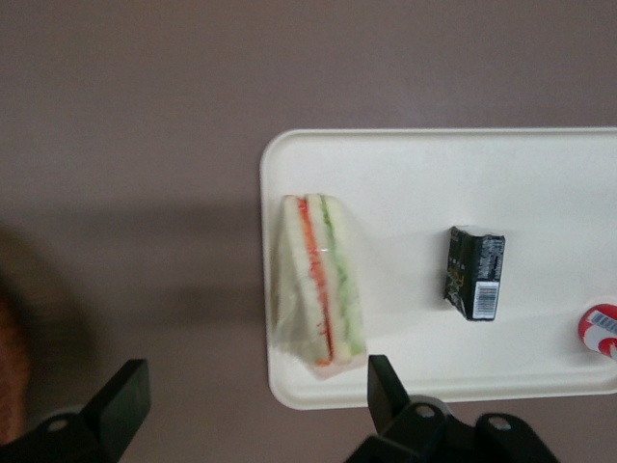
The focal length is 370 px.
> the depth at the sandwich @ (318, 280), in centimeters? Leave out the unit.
29.2
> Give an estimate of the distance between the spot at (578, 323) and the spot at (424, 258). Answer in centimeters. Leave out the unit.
17.7
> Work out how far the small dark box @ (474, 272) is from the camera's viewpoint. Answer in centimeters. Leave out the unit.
30.2
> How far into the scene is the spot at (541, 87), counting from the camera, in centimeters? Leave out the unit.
33.3
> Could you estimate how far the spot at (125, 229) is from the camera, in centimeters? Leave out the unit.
33.7
